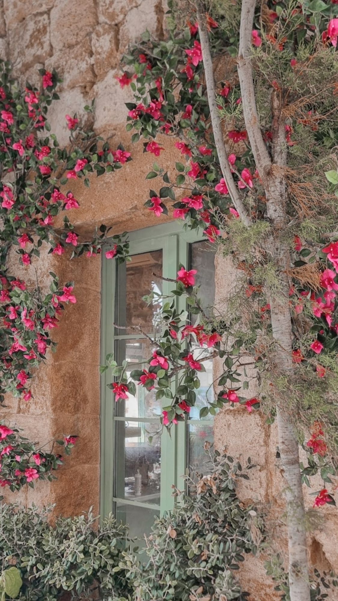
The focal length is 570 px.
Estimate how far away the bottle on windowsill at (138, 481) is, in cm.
259.4
